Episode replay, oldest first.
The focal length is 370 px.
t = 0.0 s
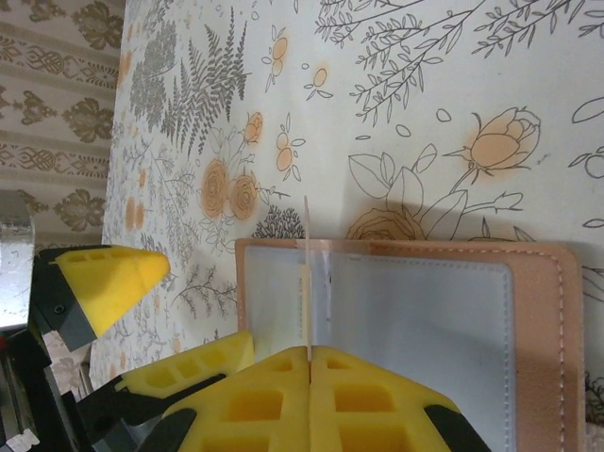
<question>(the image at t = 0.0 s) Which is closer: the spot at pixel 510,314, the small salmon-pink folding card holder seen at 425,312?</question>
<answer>the spot at pixel 510,314</answer>
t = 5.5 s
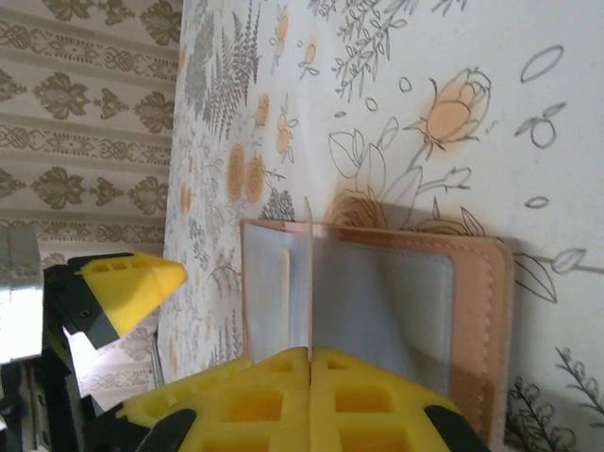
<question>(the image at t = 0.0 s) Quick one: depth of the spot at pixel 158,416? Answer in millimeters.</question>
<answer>124 mm</answer>
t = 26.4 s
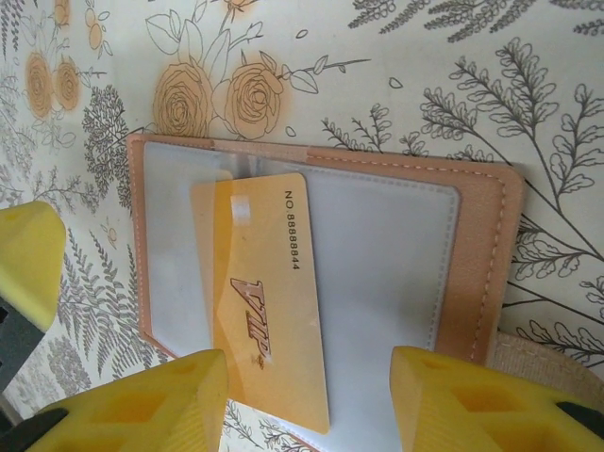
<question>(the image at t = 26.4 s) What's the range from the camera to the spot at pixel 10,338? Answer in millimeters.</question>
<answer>109 mm</answer>
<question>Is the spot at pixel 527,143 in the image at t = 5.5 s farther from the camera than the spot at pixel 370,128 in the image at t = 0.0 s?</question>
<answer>no</answer>
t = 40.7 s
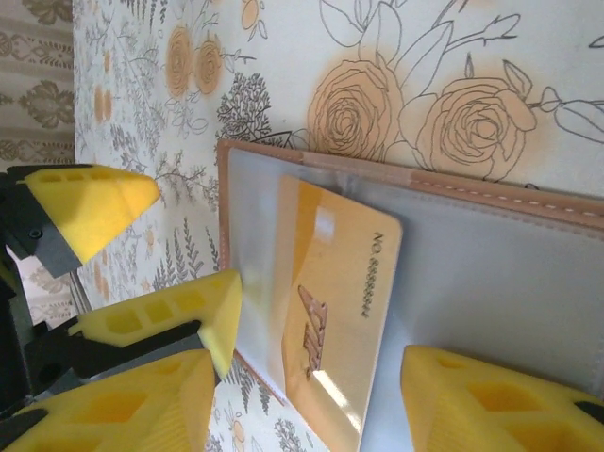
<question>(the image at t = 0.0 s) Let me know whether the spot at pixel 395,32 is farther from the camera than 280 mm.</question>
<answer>no</answer>
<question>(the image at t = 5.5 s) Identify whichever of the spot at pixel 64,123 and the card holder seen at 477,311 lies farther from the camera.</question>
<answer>the spot at pixel 64,123</answer>
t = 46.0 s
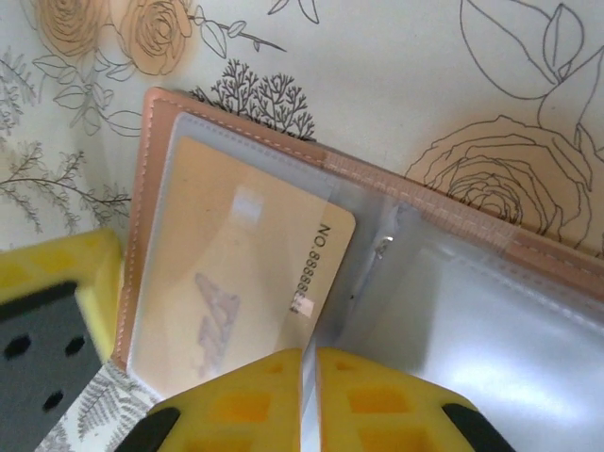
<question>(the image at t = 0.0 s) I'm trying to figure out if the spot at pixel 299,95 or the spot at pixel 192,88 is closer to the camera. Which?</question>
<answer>the spot at pixel 299,95</answer>
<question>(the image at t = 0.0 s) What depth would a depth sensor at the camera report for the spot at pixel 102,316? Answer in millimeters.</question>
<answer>226 mm</answer>
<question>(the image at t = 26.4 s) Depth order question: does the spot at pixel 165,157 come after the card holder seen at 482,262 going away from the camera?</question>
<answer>yes</answer>
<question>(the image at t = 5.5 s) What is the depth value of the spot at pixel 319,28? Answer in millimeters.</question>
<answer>155 mm</answer>
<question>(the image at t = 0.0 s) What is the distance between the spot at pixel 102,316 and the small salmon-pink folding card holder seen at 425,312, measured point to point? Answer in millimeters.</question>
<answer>198 mm</answer>
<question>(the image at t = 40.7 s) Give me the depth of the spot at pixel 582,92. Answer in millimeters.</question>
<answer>71 mm</answer>
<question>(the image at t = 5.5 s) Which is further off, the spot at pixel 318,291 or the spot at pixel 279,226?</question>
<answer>the spot at pixel 279,226</answer>
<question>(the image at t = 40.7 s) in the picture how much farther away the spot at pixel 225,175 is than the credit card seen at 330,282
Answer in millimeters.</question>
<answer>54 mm</answer>
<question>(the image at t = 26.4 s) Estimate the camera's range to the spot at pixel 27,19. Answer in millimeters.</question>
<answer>227 mm</answer>
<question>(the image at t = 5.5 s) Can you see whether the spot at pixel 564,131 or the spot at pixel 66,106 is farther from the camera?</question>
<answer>the spot at pixel 66,106</answer>
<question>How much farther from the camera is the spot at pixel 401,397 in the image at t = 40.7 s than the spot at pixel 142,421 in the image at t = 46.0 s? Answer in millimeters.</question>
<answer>43 mm</answer>
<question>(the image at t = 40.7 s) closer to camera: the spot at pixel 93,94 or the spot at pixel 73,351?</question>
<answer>the spot at pixel 73,351</answer>
